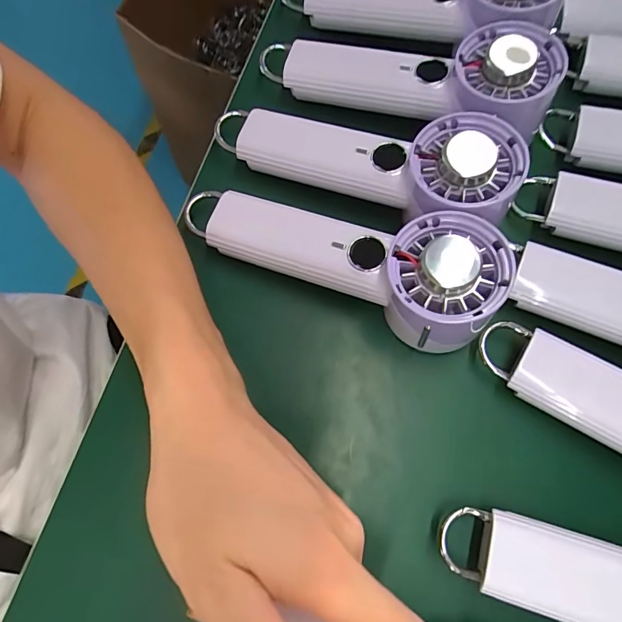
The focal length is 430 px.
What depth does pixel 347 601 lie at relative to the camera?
0.147 m

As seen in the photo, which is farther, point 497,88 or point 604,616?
point 497,88

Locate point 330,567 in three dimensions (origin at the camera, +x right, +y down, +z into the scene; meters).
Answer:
(0.007, 0.088, 0.149)

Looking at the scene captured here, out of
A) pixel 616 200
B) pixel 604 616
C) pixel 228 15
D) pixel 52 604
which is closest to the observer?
pixel 604 616

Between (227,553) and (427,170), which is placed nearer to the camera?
(227,553)

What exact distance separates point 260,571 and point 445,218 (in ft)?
0.601

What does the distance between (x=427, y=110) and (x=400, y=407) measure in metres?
0.194

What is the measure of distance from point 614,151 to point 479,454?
0.221 metres

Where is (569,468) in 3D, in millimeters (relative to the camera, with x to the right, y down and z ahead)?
(150, 91, 249)

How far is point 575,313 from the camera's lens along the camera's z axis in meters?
0.253

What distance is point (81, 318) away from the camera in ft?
1.247

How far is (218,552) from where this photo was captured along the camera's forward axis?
0.142 meters

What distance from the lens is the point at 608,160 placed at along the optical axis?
29.0 cm

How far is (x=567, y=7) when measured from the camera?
1.039 feet

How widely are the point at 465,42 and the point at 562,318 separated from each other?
0.177 metres

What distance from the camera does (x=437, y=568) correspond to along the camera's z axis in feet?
0.788

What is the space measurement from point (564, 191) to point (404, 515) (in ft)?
0.738

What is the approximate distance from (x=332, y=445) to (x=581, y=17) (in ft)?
1.199

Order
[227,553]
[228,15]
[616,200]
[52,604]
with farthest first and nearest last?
[228,15] > [616,200] > [52,604] > [227,553]

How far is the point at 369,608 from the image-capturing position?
14.9 centimetres

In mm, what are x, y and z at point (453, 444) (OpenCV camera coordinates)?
(86, 80, 259)

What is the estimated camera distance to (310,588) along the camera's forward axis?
144mm
